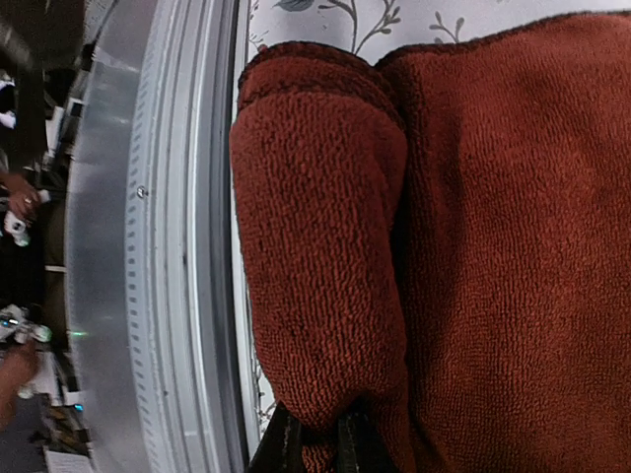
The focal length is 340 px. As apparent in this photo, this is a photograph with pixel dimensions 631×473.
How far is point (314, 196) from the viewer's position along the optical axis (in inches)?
2.82

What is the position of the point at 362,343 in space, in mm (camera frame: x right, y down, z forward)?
(10, 24, 71)

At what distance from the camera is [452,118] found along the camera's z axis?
8.6 cm

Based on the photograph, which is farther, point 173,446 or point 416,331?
point 173,446

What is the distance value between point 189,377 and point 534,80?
0.228 m

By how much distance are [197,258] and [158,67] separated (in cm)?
19.2

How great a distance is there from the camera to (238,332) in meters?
0.188

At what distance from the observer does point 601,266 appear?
62 mm

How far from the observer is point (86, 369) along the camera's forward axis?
0.408 meters

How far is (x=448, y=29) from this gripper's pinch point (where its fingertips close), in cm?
13.3

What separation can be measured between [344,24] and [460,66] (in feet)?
0.218

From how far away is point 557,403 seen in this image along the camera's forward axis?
0.212 ft

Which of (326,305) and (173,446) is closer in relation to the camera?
(326,305)

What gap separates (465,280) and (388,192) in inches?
1.24

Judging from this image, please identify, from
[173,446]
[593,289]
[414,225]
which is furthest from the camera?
[173,446]

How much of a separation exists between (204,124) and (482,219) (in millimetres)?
177

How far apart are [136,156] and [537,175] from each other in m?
0.291

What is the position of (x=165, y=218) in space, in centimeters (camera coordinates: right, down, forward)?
(-10.5, -1.1, 21.5)

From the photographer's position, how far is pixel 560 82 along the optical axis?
0.067 m

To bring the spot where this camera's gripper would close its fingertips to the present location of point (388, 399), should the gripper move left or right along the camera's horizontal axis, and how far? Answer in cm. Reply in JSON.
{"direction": "right", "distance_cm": 1.7}

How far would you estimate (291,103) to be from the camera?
0.072m

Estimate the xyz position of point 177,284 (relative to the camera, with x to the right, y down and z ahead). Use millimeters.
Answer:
(-89, 32, 200)

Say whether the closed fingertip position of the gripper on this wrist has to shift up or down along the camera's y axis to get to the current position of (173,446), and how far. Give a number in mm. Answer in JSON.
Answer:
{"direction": "down", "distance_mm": 112}

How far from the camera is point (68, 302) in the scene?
501 millimetres

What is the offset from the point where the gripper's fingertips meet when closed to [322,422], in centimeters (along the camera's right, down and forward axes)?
(0.0, -0.7, -2.2)

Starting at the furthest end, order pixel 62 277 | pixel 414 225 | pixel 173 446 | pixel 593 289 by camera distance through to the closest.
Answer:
1. pixel 62 277
2. pixel 173 446
3. pixel 414 225
4. pixel 593 289

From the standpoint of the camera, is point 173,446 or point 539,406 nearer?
point 539,406
